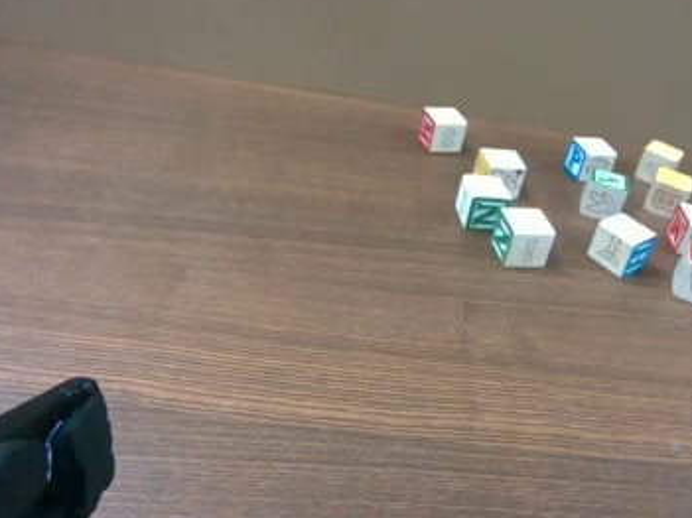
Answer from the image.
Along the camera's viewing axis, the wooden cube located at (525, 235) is 41.7 centimeters out.
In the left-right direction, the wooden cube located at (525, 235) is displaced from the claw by 6.6 centimeters right.
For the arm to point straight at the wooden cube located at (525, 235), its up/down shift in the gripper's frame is 14.1 centimeters down.
